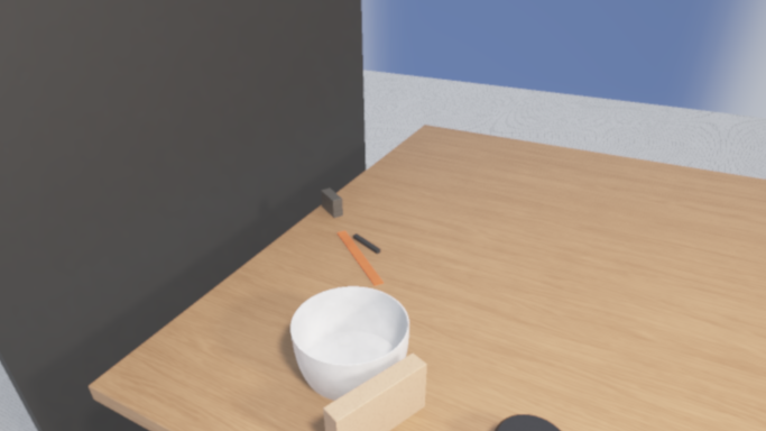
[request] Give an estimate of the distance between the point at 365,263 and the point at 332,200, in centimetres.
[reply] 18.9
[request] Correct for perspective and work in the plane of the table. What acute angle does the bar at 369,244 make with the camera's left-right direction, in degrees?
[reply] 50
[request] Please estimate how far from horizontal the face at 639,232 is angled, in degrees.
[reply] 0
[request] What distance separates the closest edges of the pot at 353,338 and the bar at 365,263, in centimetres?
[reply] 11.4
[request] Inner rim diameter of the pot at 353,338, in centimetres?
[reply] 15.5
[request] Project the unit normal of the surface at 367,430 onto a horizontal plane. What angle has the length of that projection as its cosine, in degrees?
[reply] 0
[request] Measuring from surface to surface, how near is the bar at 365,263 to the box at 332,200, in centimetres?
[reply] 6.1
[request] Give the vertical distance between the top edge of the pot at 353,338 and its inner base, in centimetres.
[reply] 7.6
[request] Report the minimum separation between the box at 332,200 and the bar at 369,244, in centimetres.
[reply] 8.8
